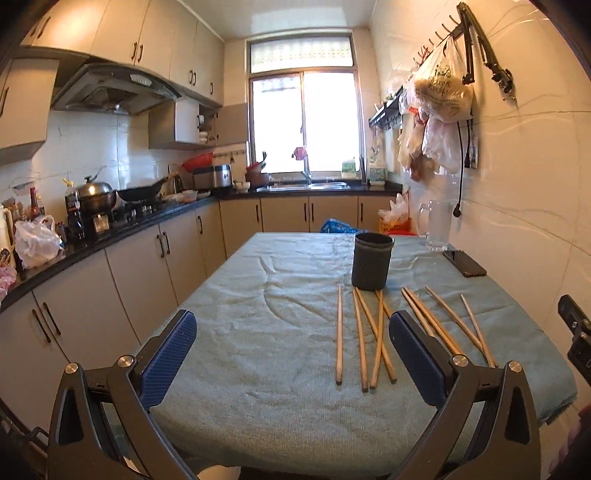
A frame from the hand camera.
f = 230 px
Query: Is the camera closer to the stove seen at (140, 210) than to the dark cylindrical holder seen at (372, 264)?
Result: no
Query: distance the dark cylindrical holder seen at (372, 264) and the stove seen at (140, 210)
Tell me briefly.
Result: Estimated: 1262 millimetres.
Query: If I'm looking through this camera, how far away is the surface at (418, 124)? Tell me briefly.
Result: Maybe 920 millimetres.
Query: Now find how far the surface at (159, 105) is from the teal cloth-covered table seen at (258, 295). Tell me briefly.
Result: Estimated: 1636 millimetres.
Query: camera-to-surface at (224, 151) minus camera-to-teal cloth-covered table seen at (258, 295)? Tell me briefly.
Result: By about 1702 millimetres.
